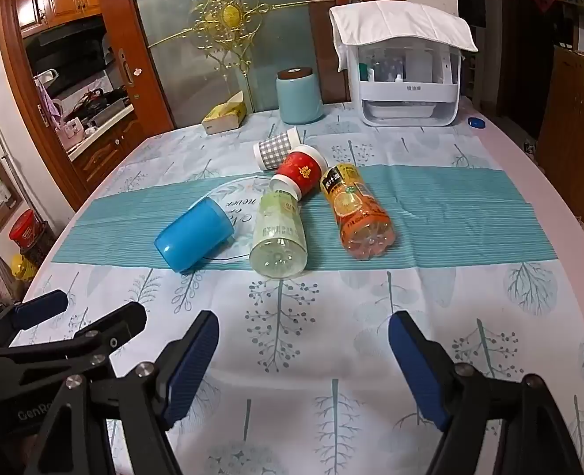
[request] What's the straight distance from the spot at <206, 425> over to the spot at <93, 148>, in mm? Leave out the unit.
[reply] 1709
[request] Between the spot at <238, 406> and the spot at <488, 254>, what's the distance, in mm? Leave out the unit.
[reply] 348
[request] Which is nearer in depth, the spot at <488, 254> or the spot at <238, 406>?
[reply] spot at <238, 406>
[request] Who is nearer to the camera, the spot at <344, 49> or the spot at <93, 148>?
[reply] spot at <344, 49>
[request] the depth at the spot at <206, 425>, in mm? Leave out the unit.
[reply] 210
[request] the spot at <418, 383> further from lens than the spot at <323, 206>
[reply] no
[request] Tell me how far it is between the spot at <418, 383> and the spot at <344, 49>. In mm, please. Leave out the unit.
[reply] 704
